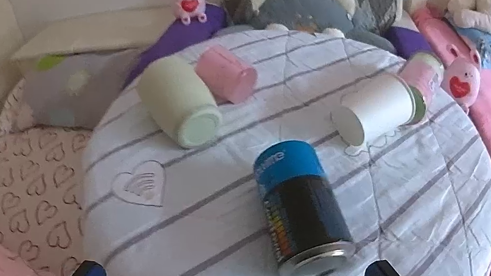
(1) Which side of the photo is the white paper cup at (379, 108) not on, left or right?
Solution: Left
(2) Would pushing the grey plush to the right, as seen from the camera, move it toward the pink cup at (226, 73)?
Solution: No
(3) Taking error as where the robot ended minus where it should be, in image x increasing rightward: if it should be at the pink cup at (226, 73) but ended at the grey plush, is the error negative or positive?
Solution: Positive
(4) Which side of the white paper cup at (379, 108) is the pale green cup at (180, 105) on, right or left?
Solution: Left
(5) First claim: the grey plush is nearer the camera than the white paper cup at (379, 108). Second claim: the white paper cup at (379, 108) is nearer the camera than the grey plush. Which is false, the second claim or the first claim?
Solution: The first claim
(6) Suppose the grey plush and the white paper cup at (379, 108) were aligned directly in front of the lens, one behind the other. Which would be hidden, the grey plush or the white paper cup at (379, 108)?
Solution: The grey plush
